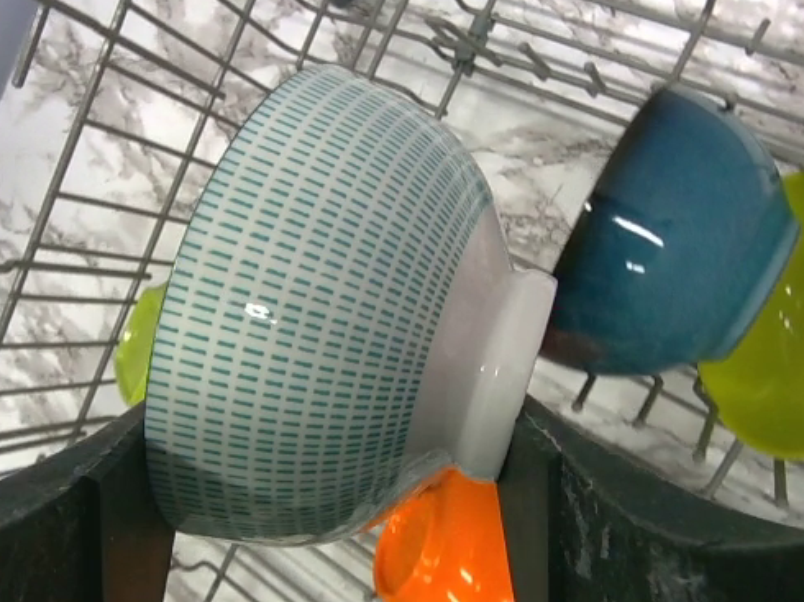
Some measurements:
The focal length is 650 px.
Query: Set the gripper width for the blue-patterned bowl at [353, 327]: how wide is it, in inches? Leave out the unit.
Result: 2.6
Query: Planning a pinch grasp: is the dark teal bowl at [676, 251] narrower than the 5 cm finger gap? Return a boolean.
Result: False
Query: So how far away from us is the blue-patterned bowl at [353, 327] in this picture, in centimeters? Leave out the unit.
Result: 10.4
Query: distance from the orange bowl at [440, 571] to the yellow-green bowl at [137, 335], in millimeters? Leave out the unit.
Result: 214
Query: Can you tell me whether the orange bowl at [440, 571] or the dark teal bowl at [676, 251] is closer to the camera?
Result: dark teal bowl
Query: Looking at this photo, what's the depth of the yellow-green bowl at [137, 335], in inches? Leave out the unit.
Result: 14.5
